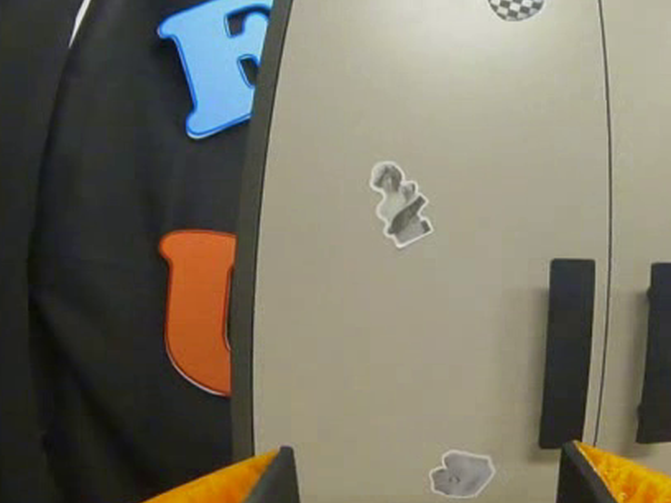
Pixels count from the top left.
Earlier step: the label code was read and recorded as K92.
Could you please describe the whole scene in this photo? A beige cabinet with dark upright handles and a few black, white and grey stickers fills most of the view. To its left, a blue letter and an orange letter are on black fabric, partly hidden by the cabinet. Orange and dark gripper parts show along the bottom edge.
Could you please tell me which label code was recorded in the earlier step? K92
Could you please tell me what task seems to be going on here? Probably opening a cabinet door
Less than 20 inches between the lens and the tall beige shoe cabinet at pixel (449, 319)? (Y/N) Y.
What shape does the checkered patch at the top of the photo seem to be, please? It looks round, though the top edge of the photo cuts it off.
